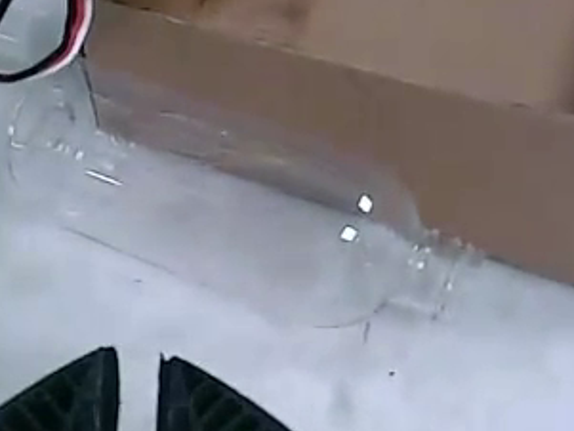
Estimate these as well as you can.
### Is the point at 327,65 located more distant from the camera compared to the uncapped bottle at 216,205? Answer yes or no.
no

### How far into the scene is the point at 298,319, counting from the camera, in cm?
21.0 centimetres

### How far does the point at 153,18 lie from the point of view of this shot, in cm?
20.4 centimetres

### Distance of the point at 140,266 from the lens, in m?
0.218 metres

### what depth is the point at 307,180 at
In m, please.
0.227 metres

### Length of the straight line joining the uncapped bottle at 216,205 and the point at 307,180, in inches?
1.0 inches

